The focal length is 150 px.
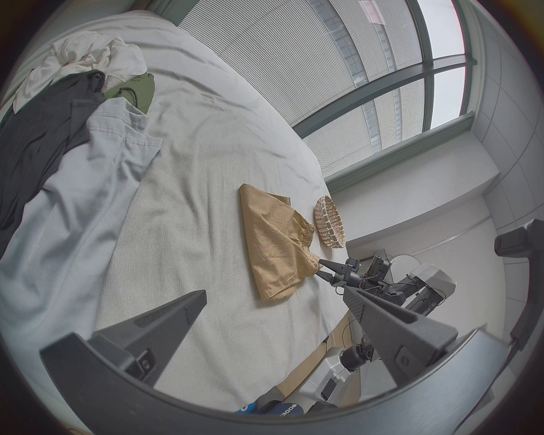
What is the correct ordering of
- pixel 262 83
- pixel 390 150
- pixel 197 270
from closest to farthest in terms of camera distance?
pixel 197 270 → pixel 262 83 → pixel 390 150

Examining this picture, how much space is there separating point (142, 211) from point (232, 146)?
0.969ft

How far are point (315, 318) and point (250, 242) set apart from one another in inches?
13.60

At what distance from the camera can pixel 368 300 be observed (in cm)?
6.0

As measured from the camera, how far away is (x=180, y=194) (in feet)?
0.73

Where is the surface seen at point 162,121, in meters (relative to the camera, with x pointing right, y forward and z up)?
(-0.221, 0.221, 0.198)

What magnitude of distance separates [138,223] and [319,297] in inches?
21.15

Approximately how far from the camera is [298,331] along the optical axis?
1.051ft

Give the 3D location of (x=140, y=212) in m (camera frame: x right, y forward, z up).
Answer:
(-0.181, 0.162, 0.007)

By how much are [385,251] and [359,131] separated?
1853 mm

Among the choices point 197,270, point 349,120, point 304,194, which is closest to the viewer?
point 197,270

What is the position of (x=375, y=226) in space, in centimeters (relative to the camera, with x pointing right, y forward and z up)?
(138.5, 169.6, -11.4)

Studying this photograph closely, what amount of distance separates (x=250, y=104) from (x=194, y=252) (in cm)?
71.8

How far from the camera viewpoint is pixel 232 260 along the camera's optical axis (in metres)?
0.26

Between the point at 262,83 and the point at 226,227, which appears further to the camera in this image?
the point at 262,83

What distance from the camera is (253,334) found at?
230 mm

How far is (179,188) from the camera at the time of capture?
224 mm

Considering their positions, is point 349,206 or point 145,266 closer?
point 145,266

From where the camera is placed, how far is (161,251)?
170 mm

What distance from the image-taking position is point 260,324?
0.25 m

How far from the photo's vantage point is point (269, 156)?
1.780 ft

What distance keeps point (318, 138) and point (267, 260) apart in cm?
151.5

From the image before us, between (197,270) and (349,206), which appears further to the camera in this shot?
(349,206)
